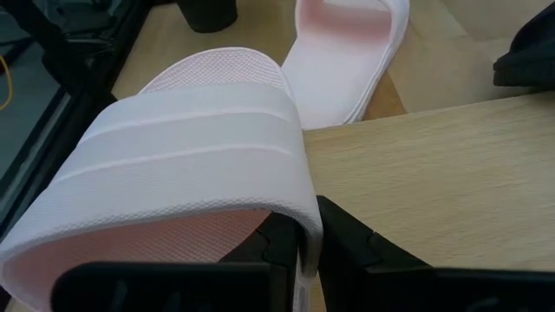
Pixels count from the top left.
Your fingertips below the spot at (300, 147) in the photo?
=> Yes.
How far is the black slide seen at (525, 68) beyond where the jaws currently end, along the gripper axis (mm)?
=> 82 mm more.
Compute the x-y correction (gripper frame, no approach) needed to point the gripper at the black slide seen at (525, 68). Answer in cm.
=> The gripper should go 13.9 cm to the right and 5.0 cm up.
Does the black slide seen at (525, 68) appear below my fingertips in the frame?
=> No.
